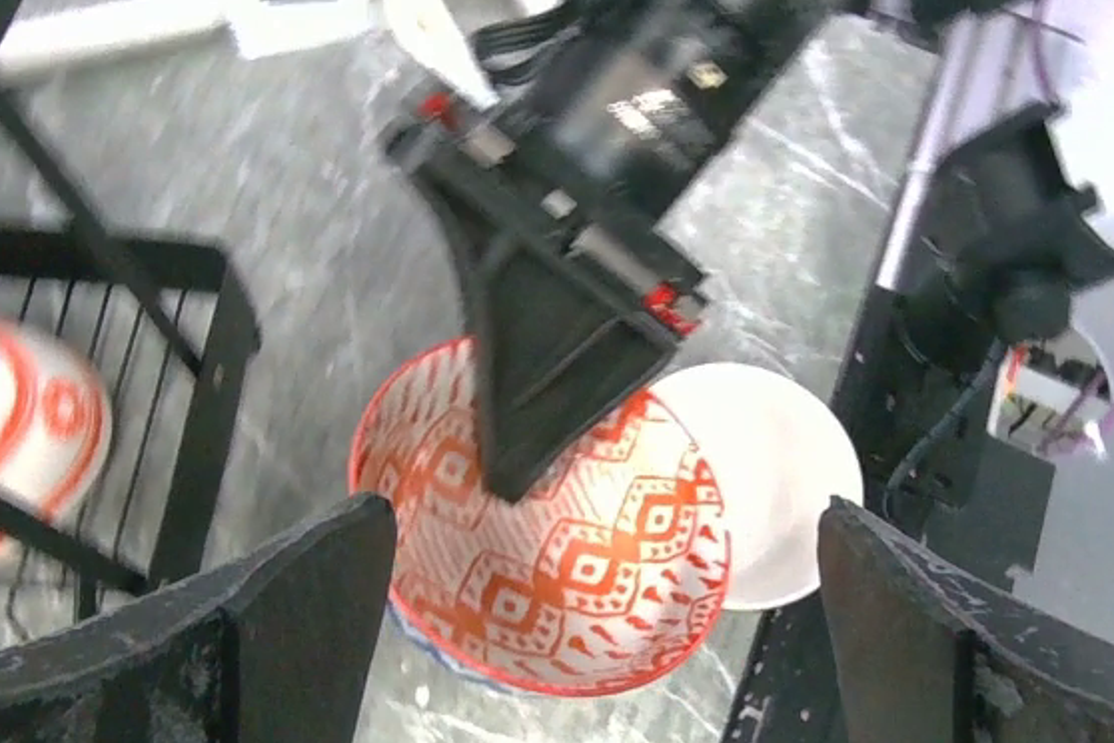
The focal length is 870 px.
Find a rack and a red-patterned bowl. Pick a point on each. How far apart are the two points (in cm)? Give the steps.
Rack: pixel (138, 294), depth ≈ 31.0 cm
Red-patterned bowl: pixel (561, 588), depth ≈ 28.4 cm
Gap across the image ≈ 18.5 cm
Depth gap = 31.0 - 28.4 = 2.6 cm
Straight-line distance = √(gap across the image² + depth gap²) = √(18.5² + 2.6²) = 18.7 cm
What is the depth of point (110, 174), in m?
0.476
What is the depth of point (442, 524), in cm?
27.5
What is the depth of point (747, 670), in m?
0.414
